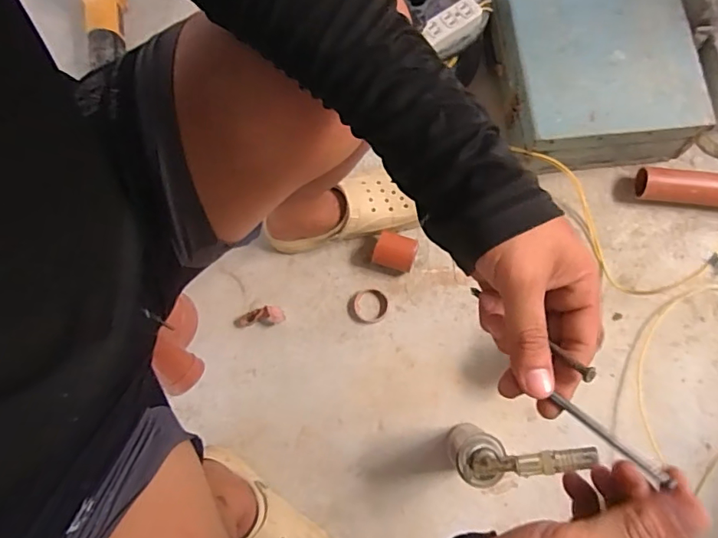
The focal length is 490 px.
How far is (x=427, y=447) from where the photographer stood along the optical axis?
0.764 meters

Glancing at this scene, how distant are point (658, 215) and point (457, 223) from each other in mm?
720

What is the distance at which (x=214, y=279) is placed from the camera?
85.9cm

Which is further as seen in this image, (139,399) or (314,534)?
(314,534)

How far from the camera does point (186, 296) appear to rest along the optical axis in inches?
33.10

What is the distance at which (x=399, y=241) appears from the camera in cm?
80.5

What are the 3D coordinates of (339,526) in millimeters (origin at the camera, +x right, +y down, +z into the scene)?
(-28, 394, 758)

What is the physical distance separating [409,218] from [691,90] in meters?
0.494

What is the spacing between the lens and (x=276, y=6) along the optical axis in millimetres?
307

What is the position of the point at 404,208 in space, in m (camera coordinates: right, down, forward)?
(0.077, -0.098, 0.796)

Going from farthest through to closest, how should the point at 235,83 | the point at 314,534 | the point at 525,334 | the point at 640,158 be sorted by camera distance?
the point at 640,158 → the point at 314,534 → the point at 235,83 → the point at 525,334

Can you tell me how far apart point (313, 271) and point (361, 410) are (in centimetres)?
24.4

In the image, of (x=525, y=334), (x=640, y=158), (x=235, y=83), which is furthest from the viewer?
(x=640, y=158)

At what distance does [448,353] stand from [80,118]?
590mm

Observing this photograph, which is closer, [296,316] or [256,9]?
[256,9]

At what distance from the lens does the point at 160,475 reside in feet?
1.454

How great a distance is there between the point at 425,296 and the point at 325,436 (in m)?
0.276

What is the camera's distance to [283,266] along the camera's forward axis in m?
0.861

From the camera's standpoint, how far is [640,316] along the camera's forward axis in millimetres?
788

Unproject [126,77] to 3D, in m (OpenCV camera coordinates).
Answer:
(-0.192, -0.160, 0.437)

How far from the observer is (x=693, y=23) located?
2.574 feet

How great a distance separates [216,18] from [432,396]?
2.019ft

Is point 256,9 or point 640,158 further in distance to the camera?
point 640,158
